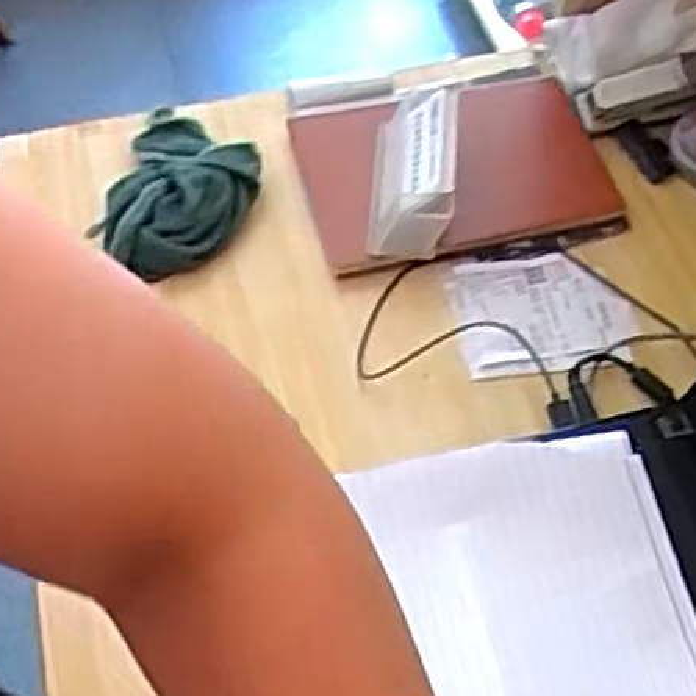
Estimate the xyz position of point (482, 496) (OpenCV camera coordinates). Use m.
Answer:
(0.071, 0.078, 0.554)

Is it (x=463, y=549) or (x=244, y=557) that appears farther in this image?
(x=463, y=549)

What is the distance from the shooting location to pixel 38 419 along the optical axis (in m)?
0.284

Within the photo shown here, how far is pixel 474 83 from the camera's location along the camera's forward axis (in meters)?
0.771

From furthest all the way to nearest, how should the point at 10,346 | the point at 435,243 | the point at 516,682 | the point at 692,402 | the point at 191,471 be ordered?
the point at 435,243
the point at 692,402
the point at 516,682
the point at 191,471
the point at 10,346

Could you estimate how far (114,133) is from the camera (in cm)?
76.2

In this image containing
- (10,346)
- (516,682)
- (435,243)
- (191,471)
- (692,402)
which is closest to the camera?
(10,346)

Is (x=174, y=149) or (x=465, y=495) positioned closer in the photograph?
(x=465, y=495)

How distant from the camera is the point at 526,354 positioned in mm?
648

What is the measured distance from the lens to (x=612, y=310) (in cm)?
66.4

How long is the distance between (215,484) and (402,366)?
34.2 cm

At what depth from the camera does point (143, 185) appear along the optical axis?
71.7cm

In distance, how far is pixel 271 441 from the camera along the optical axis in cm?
31.0

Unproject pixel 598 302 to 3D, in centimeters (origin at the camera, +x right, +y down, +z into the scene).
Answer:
(16.1, -2.9, 66.9)

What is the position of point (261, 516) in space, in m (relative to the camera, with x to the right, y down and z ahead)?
(-0.025, 0.050, 0.313)

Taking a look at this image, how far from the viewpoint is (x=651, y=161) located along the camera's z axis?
736 mm

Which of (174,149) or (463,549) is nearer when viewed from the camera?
(463,549)

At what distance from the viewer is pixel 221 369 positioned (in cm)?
29.9

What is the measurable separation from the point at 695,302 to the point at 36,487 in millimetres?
501

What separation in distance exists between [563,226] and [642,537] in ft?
0.802

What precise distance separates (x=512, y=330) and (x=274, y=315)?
0.154m

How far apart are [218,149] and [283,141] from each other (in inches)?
2.21

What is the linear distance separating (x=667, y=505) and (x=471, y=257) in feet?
0.687
